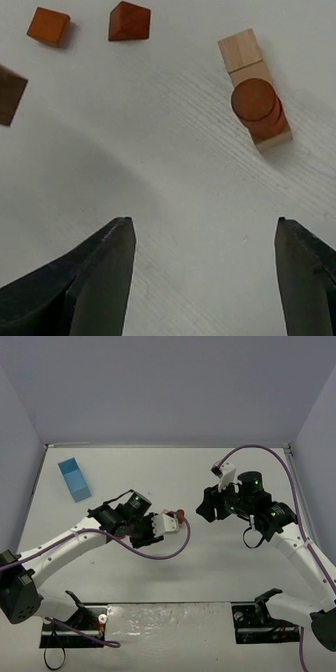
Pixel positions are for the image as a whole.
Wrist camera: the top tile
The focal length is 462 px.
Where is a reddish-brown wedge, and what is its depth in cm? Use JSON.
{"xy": [131, 22], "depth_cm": 41.1}
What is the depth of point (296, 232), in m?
0.123
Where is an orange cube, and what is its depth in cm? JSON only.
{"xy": [49, 26], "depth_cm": 42.6}
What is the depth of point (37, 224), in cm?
41.4
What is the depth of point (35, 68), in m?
0.443
